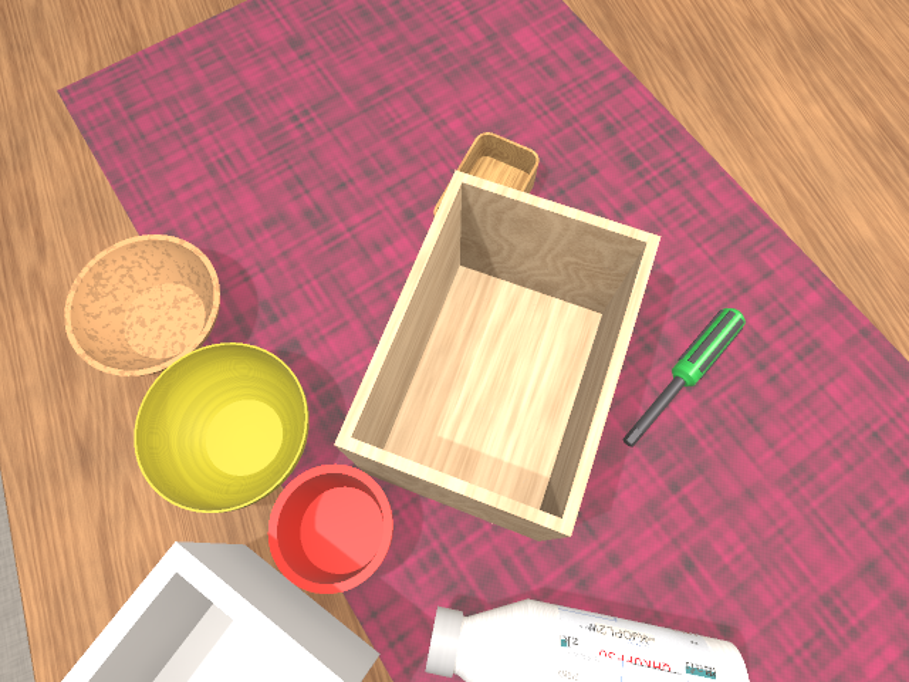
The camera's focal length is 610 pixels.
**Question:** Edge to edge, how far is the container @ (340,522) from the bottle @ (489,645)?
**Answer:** about 3.5 cm

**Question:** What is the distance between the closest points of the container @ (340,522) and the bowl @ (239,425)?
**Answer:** about 0.3 cm

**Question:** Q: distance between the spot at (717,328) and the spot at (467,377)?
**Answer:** about 15.4 cm

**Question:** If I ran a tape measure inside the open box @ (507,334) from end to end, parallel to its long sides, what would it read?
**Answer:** about 13.7 cm

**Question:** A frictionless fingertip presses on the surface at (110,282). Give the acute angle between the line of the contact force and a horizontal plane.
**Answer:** about 30°

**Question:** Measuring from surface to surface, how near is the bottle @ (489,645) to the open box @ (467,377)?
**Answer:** about 3.0 cm

